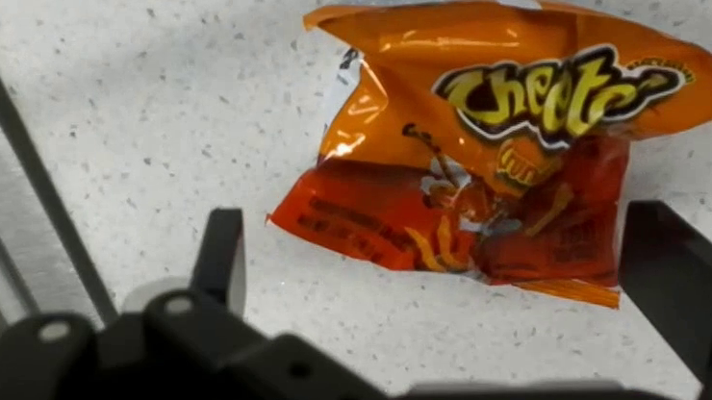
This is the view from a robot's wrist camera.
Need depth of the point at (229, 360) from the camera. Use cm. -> 9.6
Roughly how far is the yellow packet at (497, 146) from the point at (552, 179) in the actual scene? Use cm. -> 2.3
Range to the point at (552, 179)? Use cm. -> 21.2
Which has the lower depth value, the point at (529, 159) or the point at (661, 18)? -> point at (529, 159)
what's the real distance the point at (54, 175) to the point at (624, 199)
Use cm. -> 20.2
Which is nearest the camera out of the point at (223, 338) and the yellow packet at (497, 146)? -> point at (223, 338)
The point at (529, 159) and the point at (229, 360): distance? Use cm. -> 11.4
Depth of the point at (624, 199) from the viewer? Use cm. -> 25.3
